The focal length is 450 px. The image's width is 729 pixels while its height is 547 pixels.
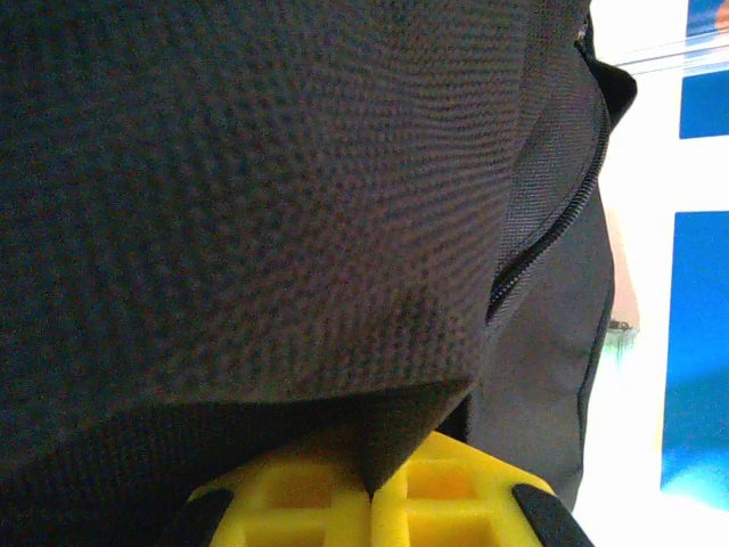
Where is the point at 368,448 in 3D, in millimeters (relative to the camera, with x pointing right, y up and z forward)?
(0, -27, 68)

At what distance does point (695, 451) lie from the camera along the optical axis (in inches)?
24.89

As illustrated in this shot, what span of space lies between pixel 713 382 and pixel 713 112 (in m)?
0.394

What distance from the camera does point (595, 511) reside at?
691 millimetres

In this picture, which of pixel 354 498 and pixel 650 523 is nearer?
pixel 354 498

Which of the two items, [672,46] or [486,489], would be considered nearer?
[486,489]

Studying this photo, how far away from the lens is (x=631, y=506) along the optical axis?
0.666 metres

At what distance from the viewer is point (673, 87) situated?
0.685 m

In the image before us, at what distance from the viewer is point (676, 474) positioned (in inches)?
25.23

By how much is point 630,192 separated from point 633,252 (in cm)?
9.7

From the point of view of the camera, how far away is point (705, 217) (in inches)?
25.60

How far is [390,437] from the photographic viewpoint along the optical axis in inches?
2.62

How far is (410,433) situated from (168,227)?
4.5cm

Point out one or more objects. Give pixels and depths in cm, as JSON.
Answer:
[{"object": "black fabric", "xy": [388, 432], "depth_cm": 6.7}]

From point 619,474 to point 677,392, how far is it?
0.153 metres

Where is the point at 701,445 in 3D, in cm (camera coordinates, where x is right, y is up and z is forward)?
(47.6, -24.7, 62.9)

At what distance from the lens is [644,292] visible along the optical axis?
2.239 feet
